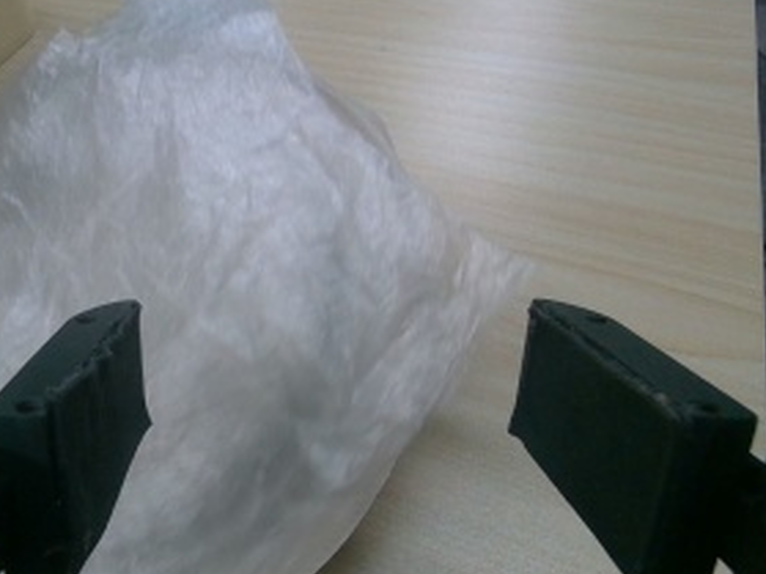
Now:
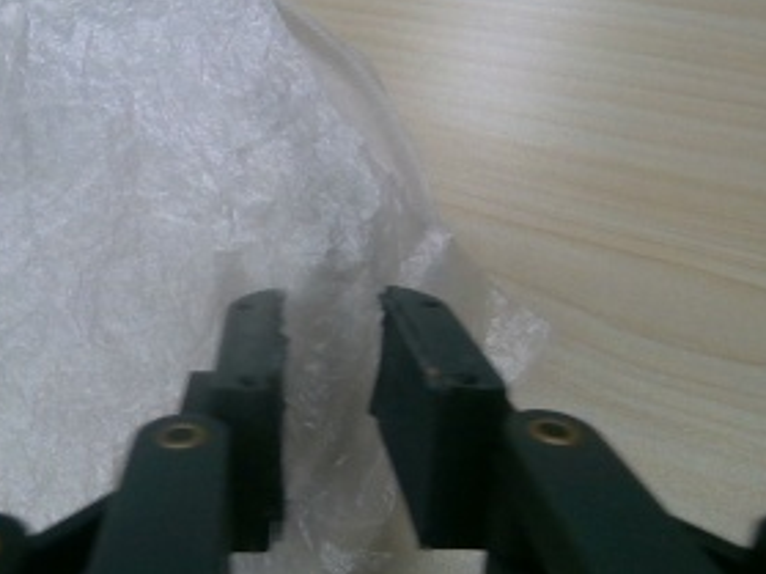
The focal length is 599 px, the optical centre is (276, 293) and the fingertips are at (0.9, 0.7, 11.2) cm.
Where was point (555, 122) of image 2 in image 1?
[528, 164]
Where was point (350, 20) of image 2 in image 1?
[352, 79]
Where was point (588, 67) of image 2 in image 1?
[553, 119]
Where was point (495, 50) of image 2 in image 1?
[476, 105]
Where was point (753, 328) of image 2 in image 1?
[691, 326]
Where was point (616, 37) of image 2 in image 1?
[575, 94]
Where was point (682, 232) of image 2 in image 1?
[633, 252]
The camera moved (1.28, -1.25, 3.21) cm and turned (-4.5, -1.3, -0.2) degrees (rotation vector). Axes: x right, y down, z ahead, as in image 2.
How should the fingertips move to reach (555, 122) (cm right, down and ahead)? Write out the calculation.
In image 1: (528, 164)
Lens distortion: small
Without the rotation = (528, 164) rotated by (4.5, 1.3, 0.2) degrees = (550, 113)
Disparity in y = 113 - 122 = -9 px, too small to triangulate
Depth ≈ 19.8 cm
Right of the camera = (x - centre x) × depth / focal length = (555 - 276) × 19.8 / 599 = 9.2 cm
Down from the camera = (y - centre y) × depth / focal length = (122 - 293) × 19.8 / 599 = -5.7 cm
Offset = (right, down, depth) - fingertips = (9.2, -5.7, 19.8) - (0.9, 0.7, 11.2) = (8.3, -6.4, 8.6) cm
Would closing now pinch that exact spot? no
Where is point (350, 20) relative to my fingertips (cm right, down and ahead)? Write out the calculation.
In image 1: (352, 79)
Lens distortion: small
Without the rotation = (352, 79) rotated by (4.5, 1.3, 0.2) degrees = (369, 24)
Disparity in x = 369 - 350 = 19 px
Pixels from centre = 369 - 276 = 93 px
Depth = (focal length × move right - pixels from centre × move ahead) / disparity = (599 × 1.28 - 93 × 3.21) / 19 = (766.72 - 298.53) / 19 = 468.19 / 19 = 24.6 cm
Right of the camera = (x - centre x) × depth / focal length = (350 - 276) × 24.6 / 599 = 3.0 cm
Down from the camera = (y - centre y) × depth / focal length = (20 - 293) × 24.6 / 599 = -11.2 cm
Offset = (right, down, depth) - fingertips = (3.0, -11.2, 24.6) - (0.9, 0.7, 11.2) = (2.1, -11.9, 13.4) cm
Would closing now pinch that exact spot? no
